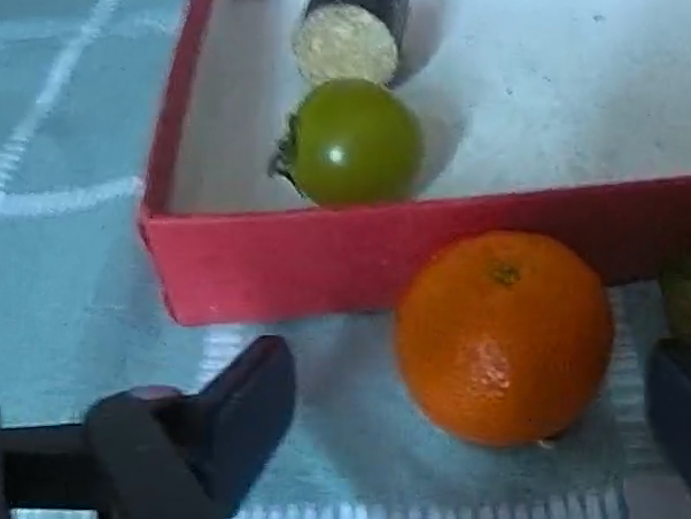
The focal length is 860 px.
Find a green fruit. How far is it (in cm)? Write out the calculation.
Position in the image: (354, 136)
Endpoints: (280, 142), (421, 142)
Size in the image = 421 - 280 = 141 px
Real size ≈ 3.5 cm
Distance = focal length · real size / size in the image = 860 · 3.5 / 141 = 21.3 cm
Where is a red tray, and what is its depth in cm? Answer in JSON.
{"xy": [627, 84], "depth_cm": 27.8}
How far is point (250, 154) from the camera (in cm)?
24.6
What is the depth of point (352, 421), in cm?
17.0
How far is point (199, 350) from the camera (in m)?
0.185
